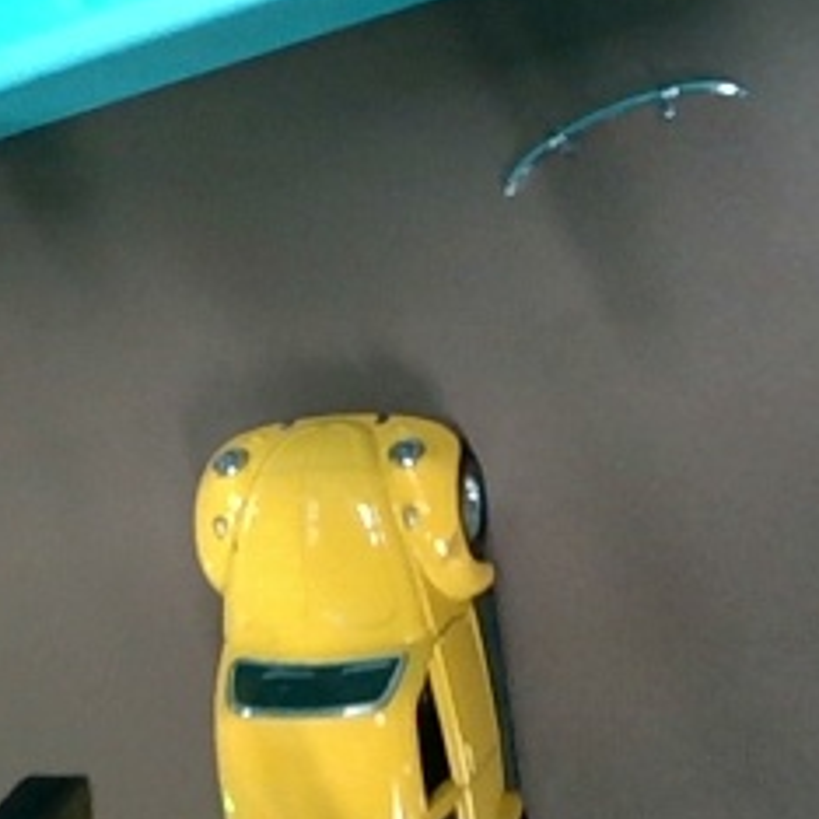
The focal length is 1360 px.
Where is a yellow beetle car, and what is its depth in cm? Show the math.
Position in the image: (372, 792)
Opposite edges: (219, 729), (503, 688)
Apparent size = √((503 − 219)² + (729 − 688)²) = 287 px
Actual size ≈ 4.8 cm
Depth = focal length × actual size ÷ apparent size = 1360 × 4.8 ÷ 287 = 22.7 cm
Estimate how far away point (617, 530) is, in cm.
23.5
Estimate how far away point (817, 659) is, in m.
0.233
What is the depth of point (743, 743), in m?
0.239
